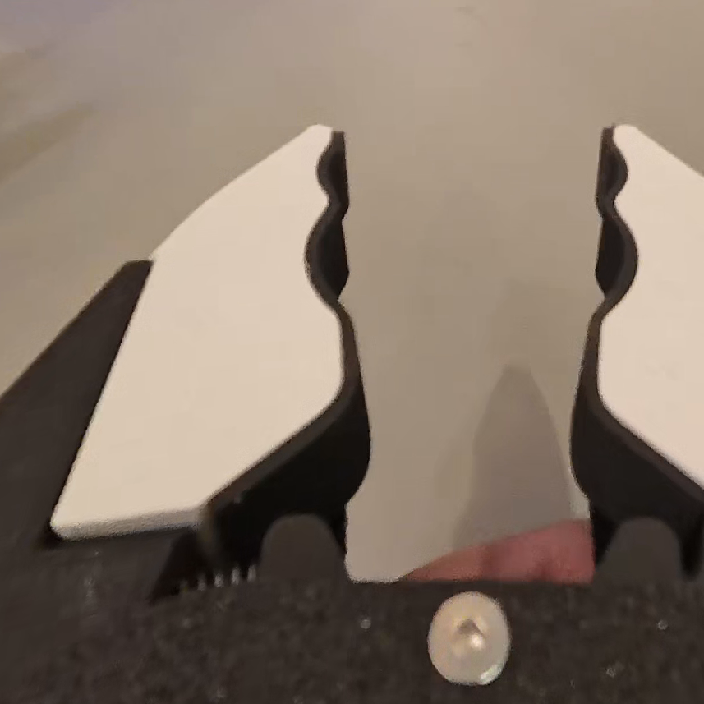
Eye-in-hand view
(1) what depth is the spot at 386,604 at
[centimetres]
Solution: 5.8
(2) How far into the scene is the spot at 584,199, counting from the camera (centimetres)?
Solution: 21.1
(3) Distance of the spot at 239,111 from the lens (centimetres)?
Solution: 27.8
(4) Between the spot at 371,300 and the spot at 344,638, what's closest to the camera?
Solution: spot at 344,638
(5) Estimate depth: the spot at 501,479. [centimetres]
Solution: 18.0
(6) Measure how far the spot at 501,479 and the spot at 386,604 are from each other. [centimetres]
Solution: 12.8
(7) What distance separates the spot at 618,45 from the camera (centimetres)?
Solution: 23.9
